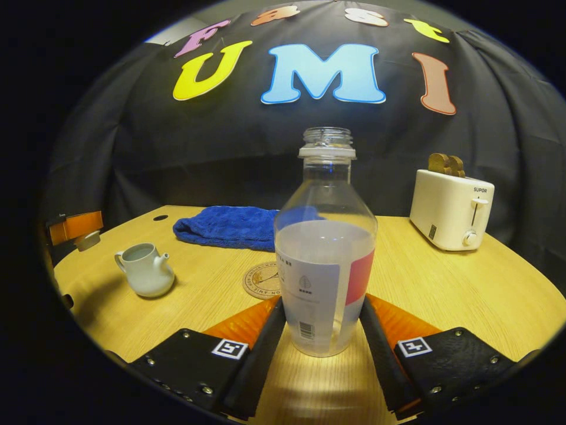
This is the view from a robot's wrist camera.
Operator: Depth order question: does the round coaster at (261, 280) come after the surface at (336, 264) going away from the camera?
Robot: Yes.
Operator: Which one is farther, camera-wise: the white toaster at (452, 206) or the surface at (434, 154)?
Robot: The surface at (434, 154).
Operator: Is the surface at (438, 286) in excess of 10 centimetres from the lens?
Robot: Yes.
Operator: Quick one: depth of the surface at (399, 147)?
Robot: 42.7 centimetres.
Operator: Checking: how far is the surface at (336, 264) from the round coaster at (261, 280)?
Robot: 19.2 centimetres.
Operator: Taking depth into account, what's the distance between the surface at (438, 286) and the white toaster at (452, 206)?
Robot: 16.7 centimetres.
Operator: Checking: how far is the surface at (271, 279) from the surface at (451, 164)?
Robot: 43.8 centimetres.
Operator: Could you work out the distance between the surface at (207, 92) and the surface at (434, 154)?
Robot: 74.0 centimetres.
